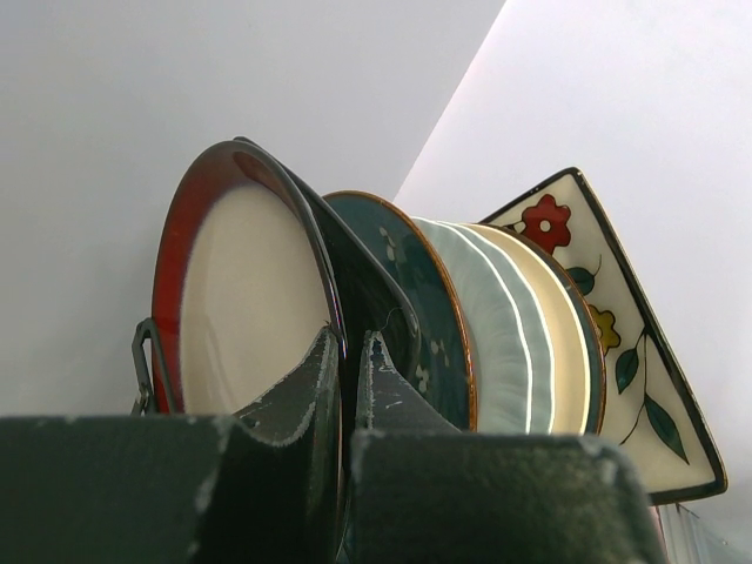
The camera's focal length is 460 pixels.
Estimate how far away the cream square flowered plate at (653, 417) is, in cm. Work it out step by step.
True size ≈ 21.0 cm
Edges: (529, 192), (700, 497)
Size in pixels = √((700 - 529)² + (497 - 192)²) = 350 px
Depth = focal length · true size / size in pixels = 460 · 21.0 / 350 = 27.6 cm
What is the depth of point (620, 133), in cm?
68.7
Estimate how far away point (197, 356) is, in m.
0.261
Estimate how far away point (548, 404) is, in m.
0.231
